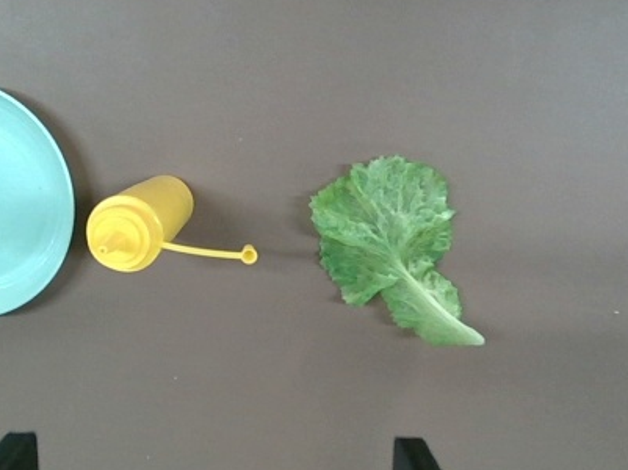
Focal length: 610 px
### Which side of the frame should the arm head for if it wants to avoid the yellow squeeze bottle @ 137,223: left or right?
right

### When the yellow squeeze bottle @ 137,223 and the green lettuce leaf @ 384,215 are slid together sideways, which edge of the yellow squeeze bottle @ 137,223 makes contact, left or right?
right

